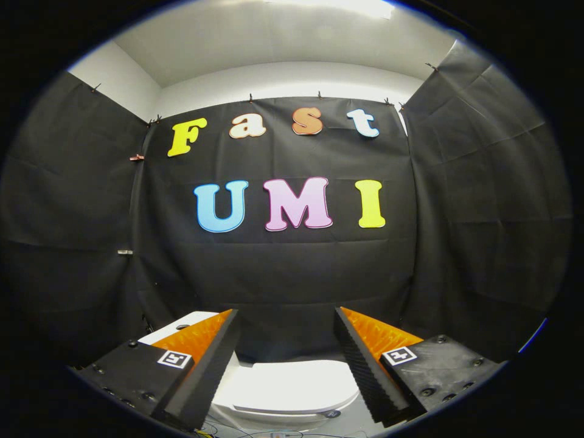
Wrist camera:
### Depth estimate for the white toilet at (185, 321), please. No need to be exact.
55 cm.

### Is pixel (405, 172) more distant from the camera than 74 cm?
Yes.

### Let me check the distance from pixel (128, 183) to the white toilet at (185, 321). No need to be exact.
123 cm.

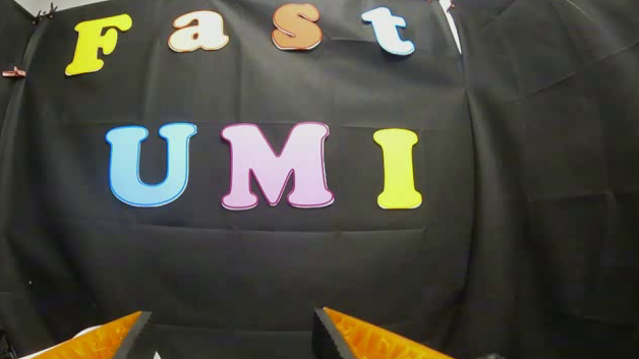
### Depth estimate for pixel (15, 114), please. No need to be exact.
96 cm.

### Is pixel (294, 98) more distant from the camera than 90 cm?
Yes.

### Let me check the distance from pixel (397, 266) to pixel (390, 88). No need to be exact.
74 cm.

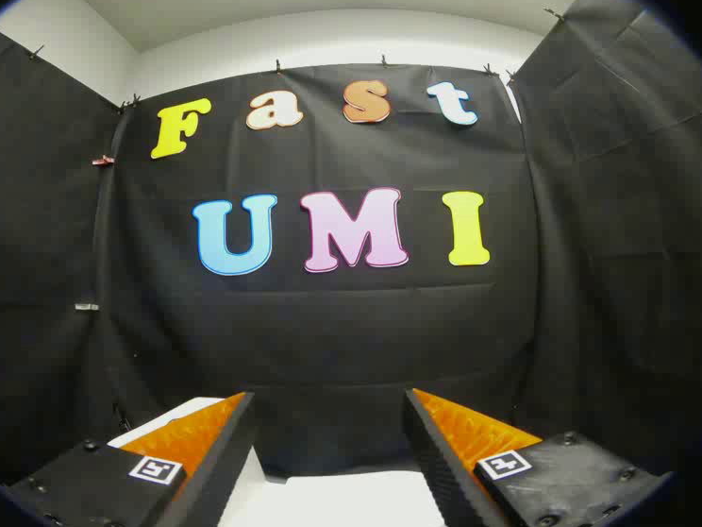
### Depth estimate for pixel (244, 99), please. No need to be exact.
123 cm.

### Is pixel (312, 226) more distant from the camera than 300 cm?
No.

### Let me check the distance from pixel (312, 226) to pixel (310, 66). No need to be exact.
105 cm.

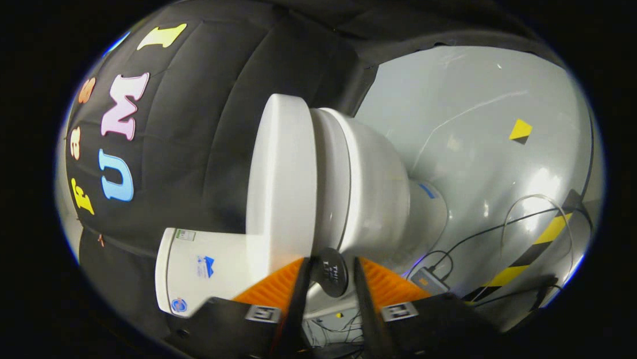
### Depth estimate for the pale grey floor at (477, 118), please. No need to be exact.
28 cm.

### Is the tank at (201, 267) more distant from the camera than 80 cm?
No.

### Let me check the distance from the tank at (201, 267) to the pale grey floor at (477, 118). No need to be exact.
78 cm.

